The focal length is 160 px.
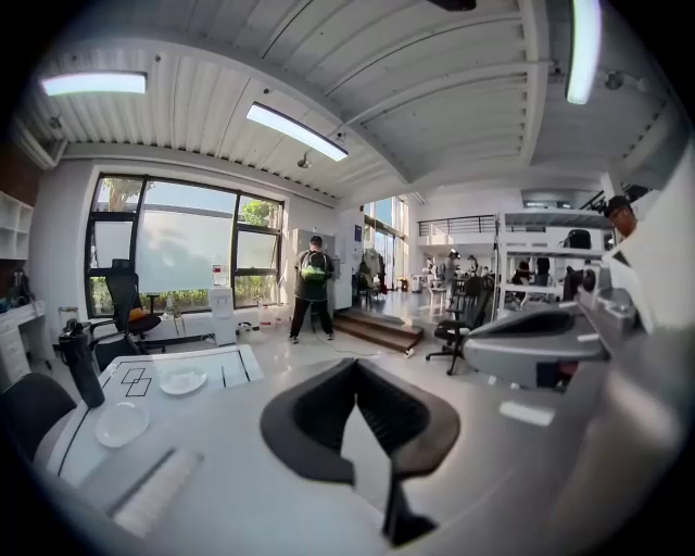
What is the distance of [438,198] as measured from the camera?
647.4cm

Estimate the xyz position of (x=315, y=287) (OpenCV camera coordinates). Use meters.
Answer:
(-0.561, 0.134, 2.377)

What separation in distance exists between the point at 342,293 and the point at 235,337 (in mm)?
2266

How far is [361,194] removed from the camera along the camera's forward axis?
3.31m

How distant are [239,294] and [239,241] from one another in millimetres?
1005

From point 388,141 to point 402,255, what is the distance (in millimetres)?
4780

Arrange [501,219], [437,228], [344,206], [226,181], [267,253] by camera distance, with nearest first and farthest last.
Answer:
1. [501,219]
2. [226,181]
3. [267,253]
4. [344,206]
5. [437,228]

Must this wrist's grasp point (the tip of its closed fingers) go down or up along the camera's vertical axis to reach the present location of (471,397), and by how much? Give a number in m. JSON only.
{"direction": "down", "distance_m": 1.000}

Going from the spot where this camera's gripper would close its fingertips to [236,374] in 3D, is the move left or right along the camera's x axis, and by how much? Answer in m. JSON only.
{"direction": "left", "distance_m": 0.395}

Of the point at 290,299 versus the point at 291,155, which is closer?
the point at 291,155

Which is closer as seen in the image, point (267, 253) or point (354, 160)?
point (354, 160)

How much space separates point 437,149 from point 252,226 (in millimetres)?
3353

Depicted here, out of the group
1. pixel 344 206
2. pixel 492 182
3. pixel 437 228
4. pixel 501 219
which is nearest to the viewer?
pixel 501 219

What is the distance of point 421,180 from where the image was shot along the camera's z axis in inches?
96.38

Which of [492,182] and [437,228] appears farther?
[437,228]

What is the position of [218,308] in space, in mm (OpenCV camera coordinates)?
(-1918, 439, 1930)

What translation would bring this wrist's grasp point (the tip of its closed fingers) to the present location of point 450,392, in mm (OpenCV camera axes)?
(930, 1062, 1157)

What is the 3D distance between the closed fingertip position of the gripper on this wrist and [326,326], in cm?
264.2

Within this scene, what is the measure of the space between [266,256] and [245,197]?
123.4cm

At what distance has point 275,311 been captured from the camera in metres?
2.77

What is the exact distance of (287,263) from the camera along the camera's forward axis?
3033 millimetres

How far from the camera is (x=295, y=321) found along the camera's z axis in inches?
94.94

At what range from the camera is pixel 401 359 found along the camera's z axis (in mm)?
1998

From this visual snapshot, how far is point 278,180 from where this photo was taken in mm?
2654

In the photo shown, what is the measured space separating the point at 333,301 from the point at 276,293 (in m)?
1.25

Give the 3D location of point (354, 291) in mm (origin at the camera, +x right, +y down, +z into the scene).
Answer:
(27, 344, 4170)

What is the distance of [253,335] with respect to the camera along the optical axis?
7.833ft
